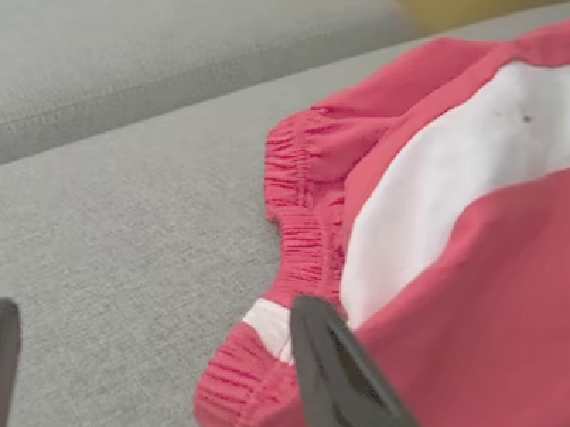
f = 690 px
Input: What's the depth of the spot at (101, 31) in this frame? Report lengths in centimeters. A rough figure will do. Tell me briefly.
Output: Its depth is about 63 cm.
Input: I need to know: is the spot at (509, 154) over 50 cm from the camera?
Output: No
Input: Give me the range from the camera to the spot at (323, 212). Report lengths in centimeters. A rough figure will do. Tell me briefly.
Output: Depth: 26 cm.
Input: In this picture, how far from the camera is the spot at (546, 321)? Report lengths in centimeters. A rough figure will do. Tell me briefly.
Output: The spot at (546, 321) sits about 20 cm away.
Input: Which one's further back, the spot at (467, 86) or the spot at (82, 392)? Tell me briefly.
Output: The spot at (467, 86), it's more distant.
